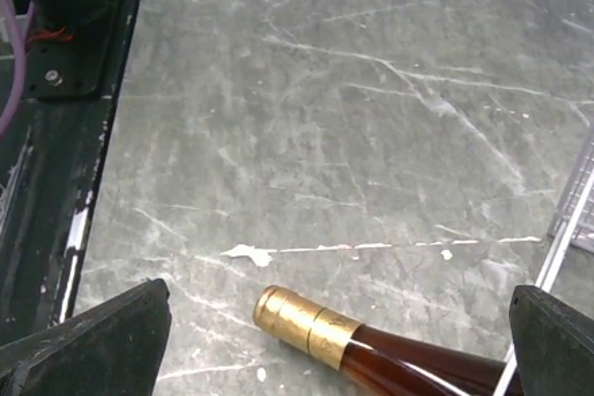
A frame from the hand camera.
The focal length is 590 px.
Sweeping a vertical line from the image's left edge toward its right, would it reach the bottle @ column 429, row 380 before the gold cap @ column 290, row 316?

No

If a plate must go to the left of both the gold cap @ column 290, row 316 and the bottle @ column 429, row 380 in the image, which one must it go beside, the bottle @ column 429, row 380 or the gold cap @ column 290, row 316?

The gold cap

If the photo were rotated 90 degrees clockwise, which would be further left: the bottle @ column 429, row 380 or the gold cap @ column 290, row 316?

The bottle

If the image is revealed gradually from the bottom up, which of the bottle @ column 429, row 380 or the gold cap @ column 290, row 316 appears first?

The bottle

